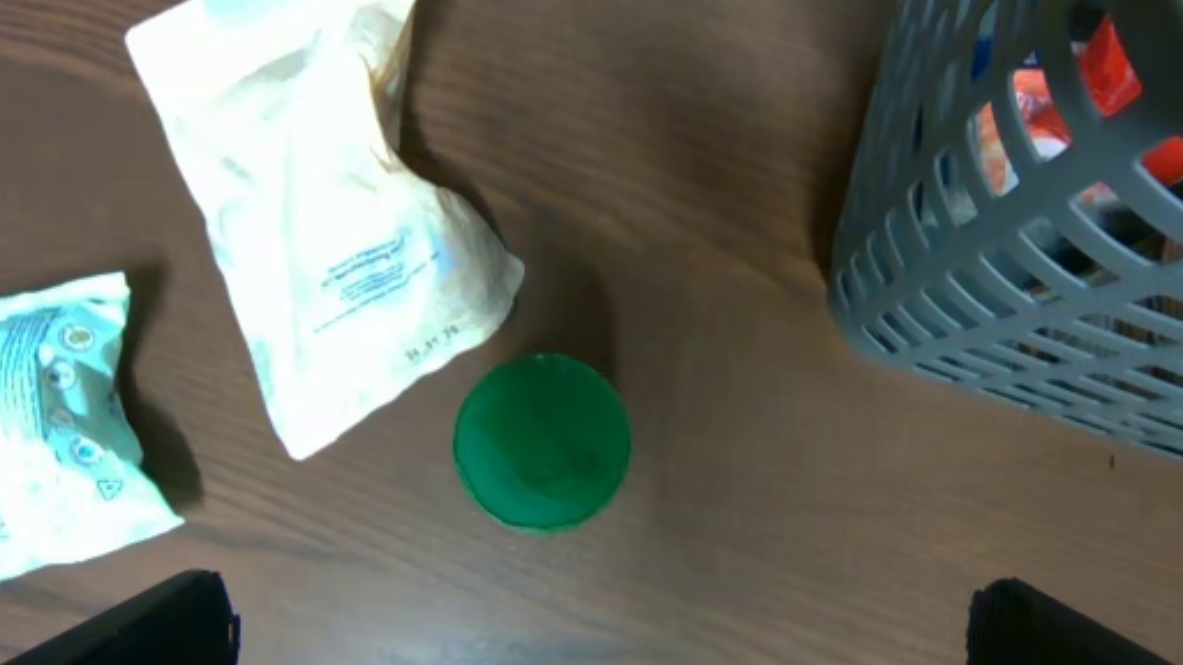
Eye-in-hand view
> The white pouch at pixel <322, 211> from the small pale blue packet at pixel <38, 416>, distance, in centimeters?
13.8cm.
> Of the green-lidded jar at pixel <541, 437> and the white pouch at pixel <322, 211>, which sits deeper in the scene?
The white pouch.
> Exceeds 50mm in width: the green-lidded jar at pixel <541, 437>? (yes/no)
Yes.
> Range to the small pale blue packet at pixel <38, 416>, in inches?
11.5in.
